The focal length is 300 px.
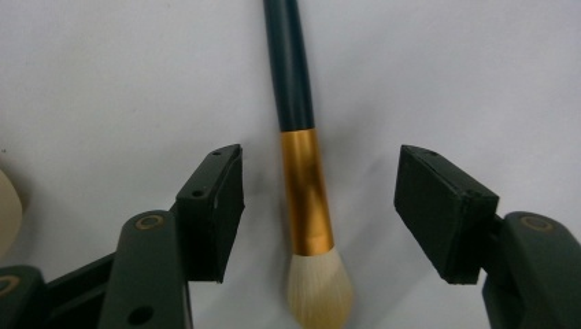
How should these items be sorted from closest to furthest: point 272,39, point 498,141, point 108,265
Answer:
1. point 108,265
2. point 272,39
3. point 498,141

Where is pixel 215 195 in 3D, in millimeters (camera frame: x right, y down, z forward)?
(-17, 7, 68)

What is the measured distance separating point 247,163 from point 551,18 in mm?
130

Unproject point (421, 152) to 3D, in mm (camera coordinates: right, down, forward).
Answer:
(38, -4, 87)

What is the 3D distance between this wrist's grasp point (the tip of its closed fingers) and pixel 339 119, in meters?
0.021

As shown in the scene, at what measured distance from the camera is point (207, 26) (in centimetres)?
10.2

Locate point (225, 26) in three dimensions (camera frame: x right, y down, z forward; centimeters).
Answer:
(-2.3, -4.8, 10.3)

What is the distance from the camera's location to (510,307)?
0.199 ft

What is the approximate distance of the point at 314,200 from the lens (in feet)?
0.346

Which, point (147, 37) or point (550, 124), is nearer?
point (147, 37)

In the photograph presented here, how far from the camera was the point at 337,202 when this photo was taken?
0.119 m

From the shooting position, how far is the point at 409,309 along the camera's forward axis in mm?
132

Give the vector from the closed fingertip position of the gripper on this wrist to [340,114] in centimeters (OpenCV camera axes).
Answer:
(0.9, -2.1, 0.1)

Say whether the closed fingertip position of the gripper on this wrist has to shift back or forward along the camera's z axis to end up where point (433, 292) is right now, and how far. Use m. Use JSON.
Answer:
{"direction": "forward", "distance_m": 0.020}

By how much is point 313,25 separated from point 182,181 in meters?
0.074

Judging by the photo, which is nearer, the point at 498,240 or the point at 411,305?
the point at 498,240

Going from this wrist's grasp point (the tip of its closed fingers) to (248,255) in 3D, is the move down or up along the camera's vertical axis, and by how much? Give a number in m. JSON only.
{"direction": "down", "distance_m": 0.034}

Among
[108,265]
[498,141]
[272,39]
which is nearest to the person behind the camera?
[108,265]

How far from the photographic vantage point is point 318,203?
0.106 m

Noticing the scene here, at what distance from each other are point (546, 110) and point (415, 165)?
82mm

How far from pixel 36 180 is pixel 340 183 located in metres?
0.110

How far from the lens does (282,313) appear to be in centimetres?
12.5

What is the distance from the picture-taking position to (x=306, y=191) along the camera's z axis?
0.104 m

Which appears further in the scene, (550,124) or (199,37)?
(550,124)

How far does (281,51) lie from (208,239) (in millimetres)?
64

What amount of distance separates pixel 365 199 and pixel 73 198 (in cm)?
11.0

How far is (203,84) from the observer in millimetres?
105
